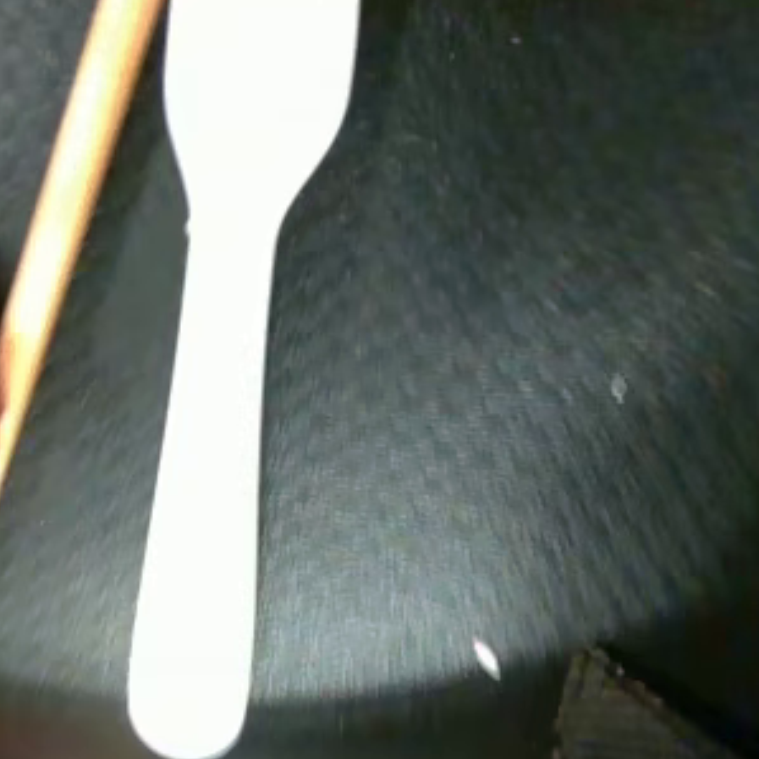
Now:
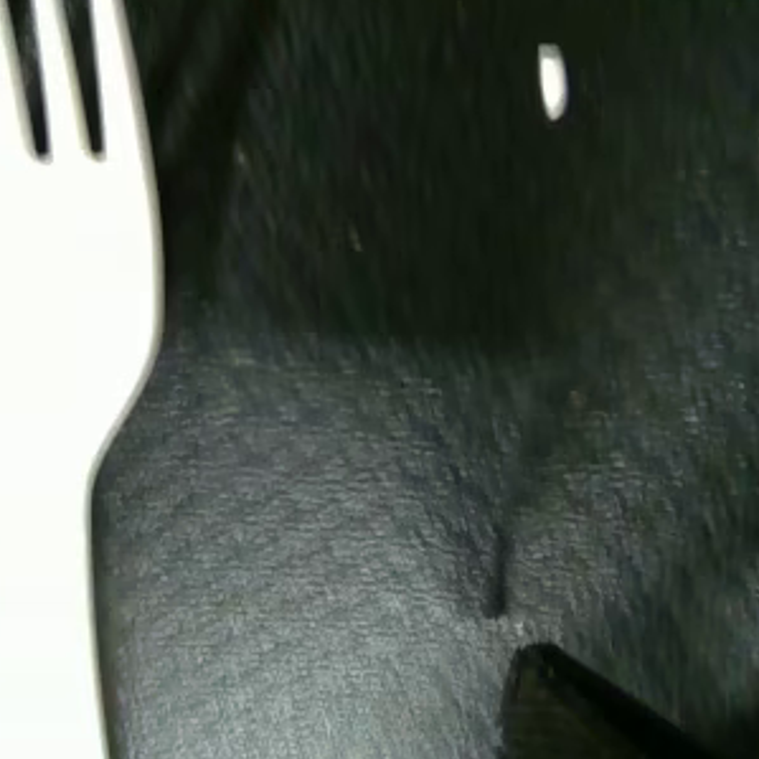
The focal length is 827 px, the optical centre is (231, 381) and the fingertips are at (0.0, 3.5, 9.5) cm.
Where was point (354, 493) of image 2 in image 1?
[489, 265]
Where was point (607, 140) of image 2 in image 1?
out of view
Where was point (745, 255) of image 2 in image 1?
out of view
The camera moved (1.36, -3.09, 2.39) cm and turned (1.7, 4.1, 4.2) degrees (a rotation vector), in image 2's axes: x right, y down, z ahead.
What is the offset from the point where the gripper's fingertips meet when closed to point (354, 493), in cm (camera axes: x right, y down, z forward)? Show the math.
In image 1: (489, 265)
Lens distortion: small
Without the rotation = (489, 265) rotated by (-1.7, -4.1, -4.2) degrees = (417, 276)
Parallax in y = 276 - 493 = -217 px
Pixels from centre = 276 - 381 = -105 px
Depth = (focal length * move down - pixels from centre * move ahead) / parallax = (827 * (-3.09) - (-105) * 2.39) / (-217) = (-2555.43 - (-250.95)) / (-217) = -2304.48 / (-217) = 10.6 cm
Right of the camera = (x - centre x) * depth / focal length = (354 - 231) * 10.6 / 827 = 1.6 cm
Down from the camera = (y - centre y) * depth / focal length = (493 - 381) * 10.6 / 827 = 1.4 cm
From the fingertips = (right, down, depth) - fingertips = (1.6, 1.4, 10.6) - (0.0, 3.5, 9.5) = (1.6, -2.1, 1.1) cm
Between the fingers? no
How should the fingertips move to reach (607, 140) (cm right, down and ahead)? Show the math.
In image 1: out of view, so can't triangulate
Estimated depth ≈ 8.7 cm
Right of the camera = (x - centre x) * depth / focal length = (607 - 231) * 8.7 / 827 = 4.0 cm
Down from the camera = (y - centre y) * depth / focal length = (140 - 381) * 8.7 / 827 = -2.5 cm
From the fingertips = (right, down, depth) - fingertips = (4.0, -2.5, 8.7) - (0.0, 3.5, 9.5) = (4.0, -6.0, -0.8) cm
Between the fingers? no
